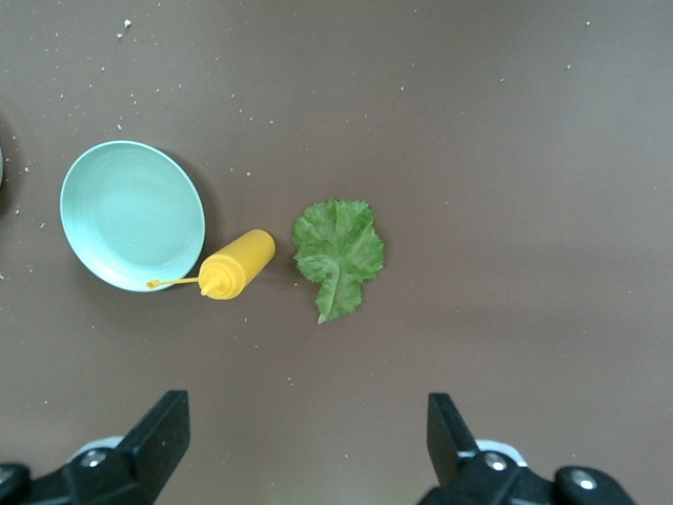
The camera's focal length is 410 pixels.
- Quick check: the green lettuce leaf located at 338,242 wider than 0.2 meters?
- no
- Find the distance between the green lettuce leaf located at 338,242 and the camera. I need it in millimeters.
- 521 millimeters
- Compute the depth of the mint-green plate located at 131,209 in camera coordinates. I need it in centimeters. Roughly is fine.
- 55 centimeters
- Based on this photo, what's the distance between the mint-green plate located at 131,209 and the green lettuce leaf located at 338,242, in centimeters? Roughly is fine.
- 28 centimeters
